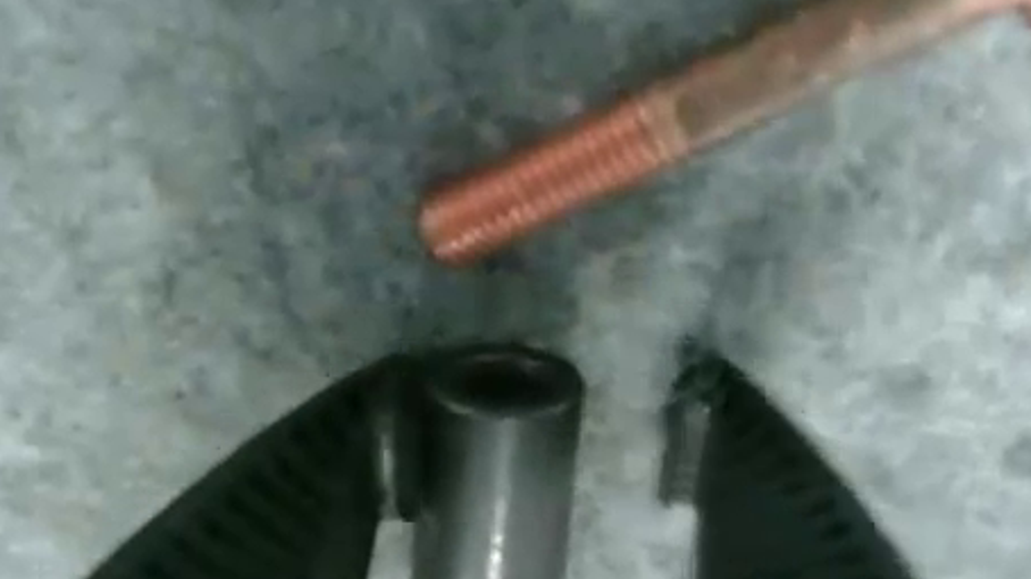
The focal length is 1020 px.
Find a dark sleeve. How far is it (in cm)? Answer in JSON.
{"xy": [487, 514], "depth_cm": 10.5}
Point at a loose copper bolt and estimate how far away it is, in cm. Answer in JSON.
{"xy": [768, 62], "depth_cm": 10.3}
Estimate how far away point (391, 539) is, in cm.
12.3
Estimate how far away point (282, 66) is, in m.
0.106
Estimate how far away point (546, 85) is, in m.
0.108
